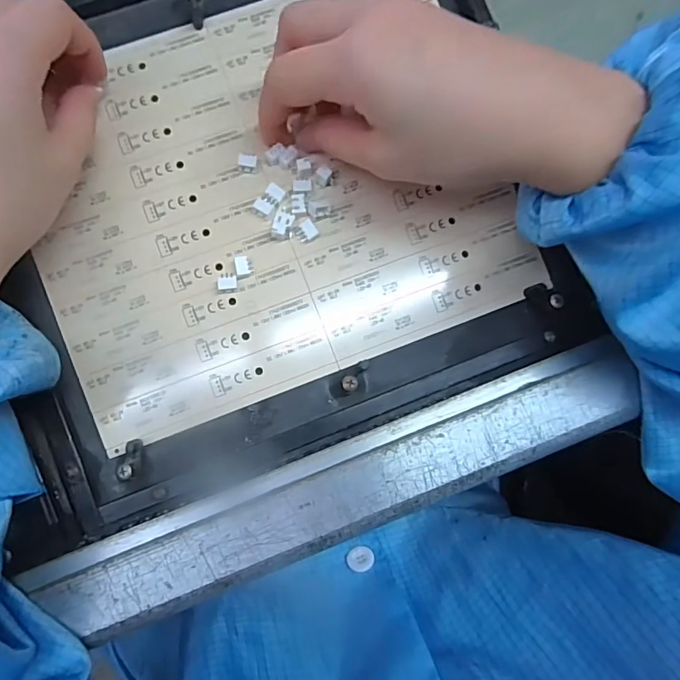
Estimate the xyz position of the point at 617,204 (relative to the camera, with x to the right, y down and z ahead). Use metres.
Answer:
(0.103, -0.050, 0.190)

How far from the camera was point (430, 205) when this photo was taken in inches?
10.93

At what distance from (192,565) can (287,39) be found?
0.254 m

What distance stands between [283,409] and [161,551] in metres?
0.094

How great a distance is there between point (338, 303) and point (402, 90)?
0.104 metres

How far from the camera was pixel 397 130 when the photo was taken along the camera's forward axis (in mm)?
211

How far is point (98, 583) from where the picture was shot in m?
0.218

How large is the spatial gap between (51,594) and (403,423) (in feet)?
0.643

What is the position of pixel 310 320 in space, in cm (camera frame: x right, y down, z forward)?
(-1.6, -1.0, 26.1)

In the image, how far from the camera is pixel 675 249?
0.201m

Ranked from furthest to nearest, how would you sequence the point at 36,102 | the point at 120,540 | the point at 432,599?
the point at 432,599
the point at 120,540
the point at 36,102

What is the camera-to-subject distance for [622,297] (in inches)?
8.73

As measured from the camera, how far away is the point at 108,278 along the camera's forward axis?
24.8 centimetres

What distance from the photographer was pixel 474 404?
258 mm

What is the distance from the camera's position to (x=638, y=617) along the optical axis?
0.217m

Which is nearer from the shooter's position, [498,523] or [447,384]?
[447,384]

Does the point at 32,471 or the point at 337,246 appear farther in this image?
the point at 337,246

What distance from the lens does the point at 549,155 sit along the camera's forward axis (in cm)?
20.3

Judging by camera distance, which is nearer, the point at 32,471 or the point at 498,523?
the point at 32,471

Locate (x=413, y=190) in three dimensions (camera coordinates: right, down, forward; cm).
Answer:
(4.0, -8.3, 27.6)

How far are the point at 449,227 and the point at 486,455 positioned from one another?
0.127m

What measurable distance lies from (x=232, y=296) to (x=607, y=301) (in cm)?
18.3

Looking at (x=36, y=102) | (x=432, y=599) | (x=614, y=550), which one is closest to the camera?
(x=36, y=102)
